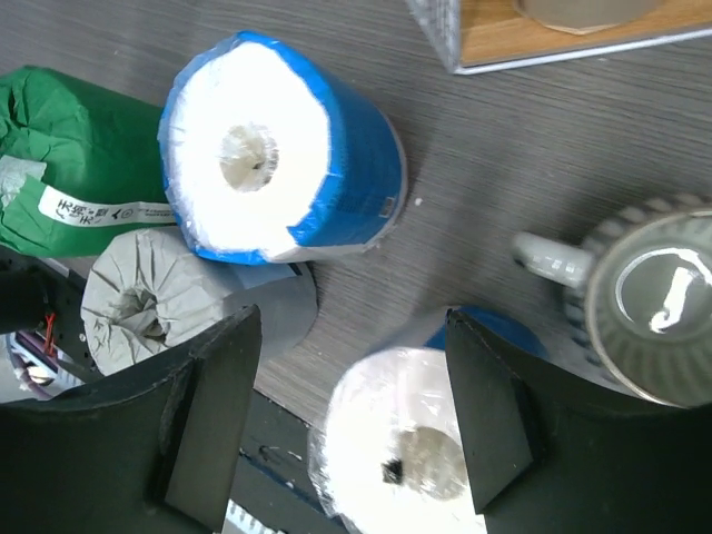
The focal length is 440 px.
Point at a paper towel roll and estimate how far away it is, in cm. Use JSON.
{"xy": [386, 456], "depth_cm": 19.2}
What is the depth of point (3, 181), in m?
0.247
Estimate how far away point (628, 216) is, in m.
0.195
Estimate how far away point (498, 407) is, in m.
0.091
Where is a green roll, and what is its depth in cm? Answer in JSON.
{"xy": [80, 160], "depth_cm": 25.7}
